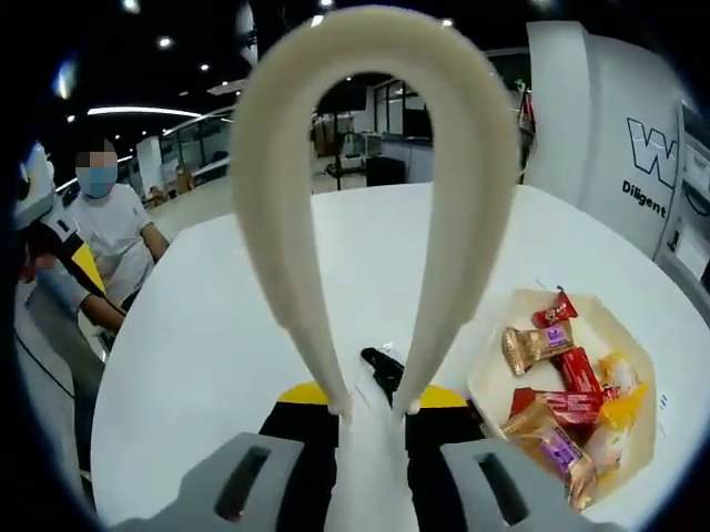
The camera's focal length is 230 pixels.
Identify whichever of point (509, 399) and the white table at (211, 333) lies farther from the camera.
the white table at (211, 333)
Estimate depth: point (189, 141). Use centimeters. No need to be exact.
343 cm
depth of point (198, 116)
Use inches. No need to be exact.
130 in
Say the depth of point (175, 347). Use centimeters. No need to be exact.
17 cm
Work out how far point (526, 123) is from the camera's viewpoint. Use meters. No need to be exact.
1.51 m
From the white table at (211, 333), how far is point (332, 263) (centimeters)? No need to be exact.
16 cm
